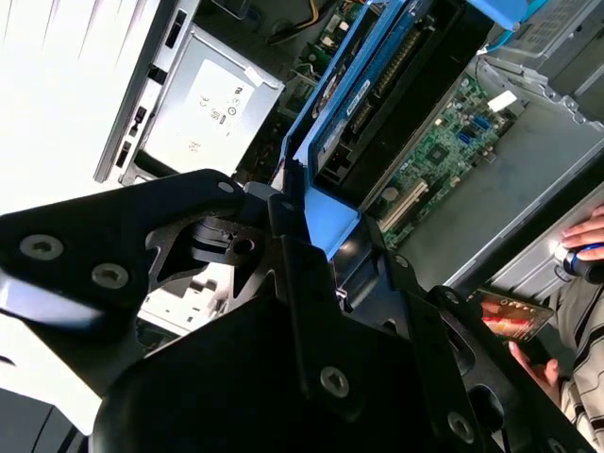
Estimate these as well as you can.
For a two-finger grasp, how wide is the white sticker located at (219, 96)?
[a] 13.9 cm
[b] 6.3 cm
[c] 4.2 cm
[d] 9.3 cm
c
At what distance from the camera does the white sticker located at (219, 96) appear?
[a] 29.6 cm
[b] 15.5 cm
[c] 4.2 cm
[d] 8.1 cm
a
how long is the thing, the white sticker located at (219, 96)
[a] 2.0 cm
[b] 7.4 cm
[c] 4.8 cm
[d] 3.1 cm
b
